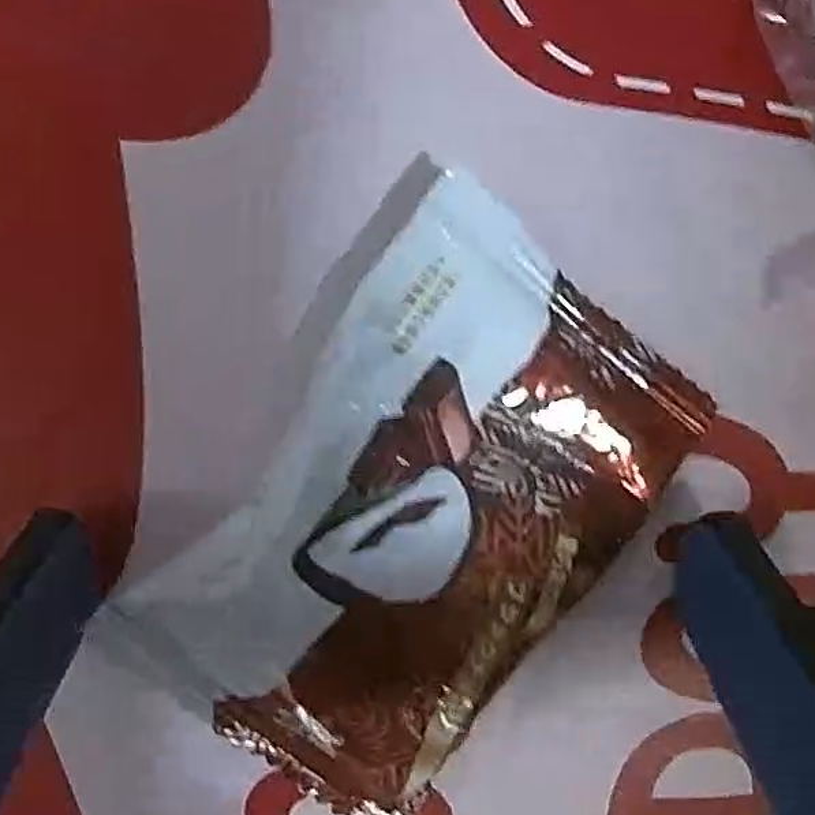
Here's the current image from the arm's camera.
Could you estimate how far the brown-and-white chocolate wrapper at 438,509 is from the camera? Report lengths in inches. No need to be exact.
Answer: 4 in.
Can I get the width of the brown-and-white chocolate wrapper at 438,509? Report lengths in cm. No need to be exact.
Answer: 5 cm.
